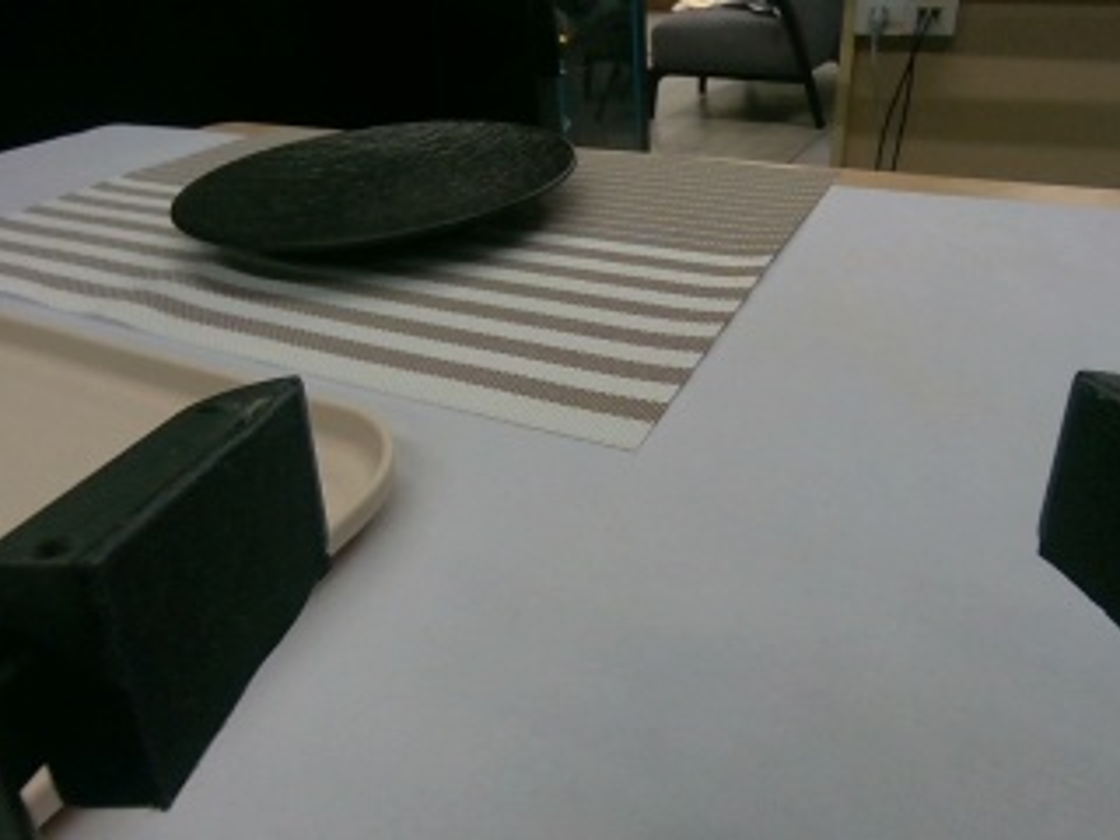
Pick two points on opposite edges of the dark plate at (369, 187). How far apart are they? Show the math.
Physical size ≈ 20.3 cm
Edges: (172, 214), (574, 160)
Size in the image = √((574 − 172)² + (214 − 160)²) = 406 px
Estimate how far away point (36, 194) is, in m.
0.491
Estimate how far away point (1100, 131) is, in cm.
131.7
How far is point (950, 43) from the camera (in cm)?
134.2
